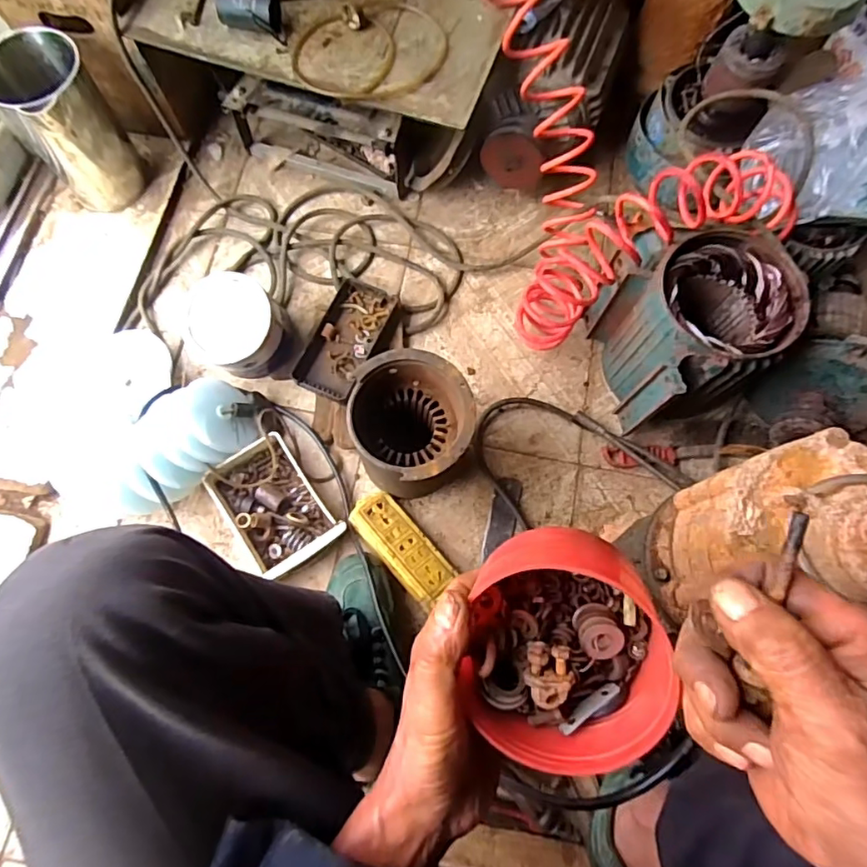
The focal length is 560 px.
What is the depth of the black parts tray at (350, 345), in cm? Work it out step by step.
Edge pixels: (378, 288), (317, 395)
Real size: about 18.1 cm
Size in the image = sqrt((378 - 317)^2 + (395 - 288)^2) = 123 px
Depth = focal length * real size / size in the image = 560 * 18.1 / 123 = 82.4 cm
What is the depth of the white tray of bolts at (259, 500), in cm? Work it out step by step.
Edge pixels: (241, 450), (311, 561)
Real size: about 17.5 cm
Size in the image = sqrt((311 - 241)^2 + (561 - 450)^2) = 131 px
Depth = focal length * real size / size in the image = 560 * 17.5 / 131 = 74.8 cm
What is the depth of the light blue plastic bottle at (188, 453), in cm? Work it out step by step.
Edge pixels: (119, 500), (251, 395)
Real size: about 22.5 cm
Size in the image = sqrt((251 - 119)^2 + (500 - 395)^2) = 169 px
Depth = focal length * real size / size in the image = 560 * 22.5 / 169 = 74.6 cm
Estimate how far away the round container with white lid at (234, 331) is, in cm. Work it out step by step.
Edge pixels: (234, 272), (234, 375)
Real size: about 14.5 cm
Size in the image = 375 - 272 = 103 px
Depth = focal length * real size / size in the image = 560 * 14.5 / 103 = 78.8 cm
